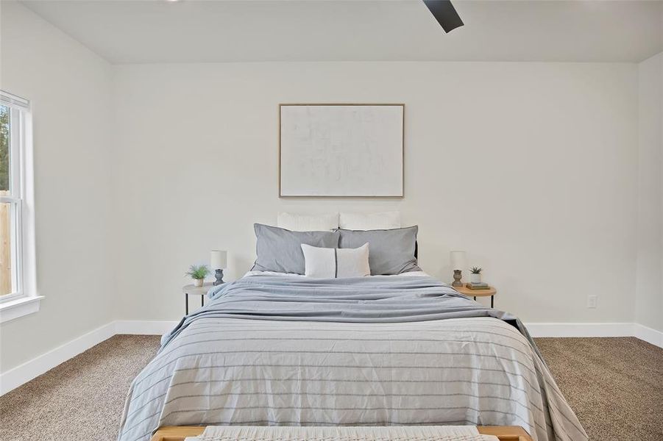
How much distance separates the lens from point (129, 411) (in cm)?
162

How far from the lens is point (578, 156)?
3877mm

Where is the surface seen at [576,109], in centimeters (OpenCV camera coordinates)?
(240, -108, 387)

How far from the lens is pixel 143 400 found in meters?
1.59

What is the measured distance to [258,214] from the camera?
153 inches

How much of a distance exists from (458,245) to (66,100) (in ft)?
12.2

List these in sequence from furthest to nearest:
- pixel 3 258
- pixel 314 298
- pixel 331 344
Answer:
1. pixel 3 258
2. pixel 314 298
3. pixel 331 344

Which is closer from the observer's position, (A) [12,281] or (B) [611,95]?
(A) [12,281]

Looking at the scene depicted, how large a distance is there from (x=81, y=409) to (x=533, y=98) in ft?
14.6

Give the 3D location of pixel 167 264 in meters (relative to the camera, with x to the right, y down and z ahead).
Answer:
(-1.63, 0.44, 3.94)

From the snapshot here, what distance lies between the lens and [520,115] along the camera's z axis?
3875 millimetres

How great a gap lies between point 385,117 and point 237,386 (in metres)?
2.96

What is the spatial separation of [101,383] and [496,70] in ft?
14.1

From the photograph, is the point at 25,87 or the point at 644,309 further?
the point at 644,309

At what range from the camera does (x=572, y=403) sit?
2.49 m

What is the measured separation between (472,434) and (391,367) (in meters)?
0.37

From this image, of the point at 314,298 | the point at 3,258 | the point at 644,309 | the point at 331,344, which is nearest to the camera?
the point at 331,344

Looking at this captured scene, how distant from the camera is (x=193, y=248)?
393 cm

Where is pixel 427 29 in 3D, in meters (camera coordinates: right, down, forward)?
(0.77, -1.53, 3.15)

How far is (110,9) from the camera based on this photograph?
2.84m

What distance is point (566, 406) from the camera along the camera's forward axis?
1.74m

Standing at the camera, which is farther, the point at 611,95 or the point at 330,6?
the point at 611,95

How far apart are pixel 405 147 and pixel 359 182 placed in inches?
22.4
